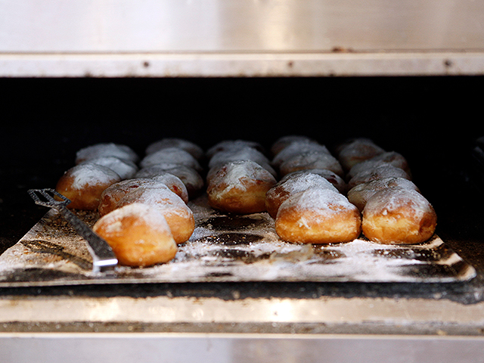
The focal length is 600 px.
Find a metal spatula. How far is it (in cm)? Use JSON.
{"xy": [80, 228], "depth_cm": 60.7}
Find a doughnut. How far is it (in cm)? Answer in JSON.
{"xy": [318, 218], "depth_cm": 64.9}
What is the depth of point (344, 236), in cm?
65.2
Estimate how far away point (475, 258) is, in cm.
62.6
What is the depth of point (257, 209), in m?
0.756
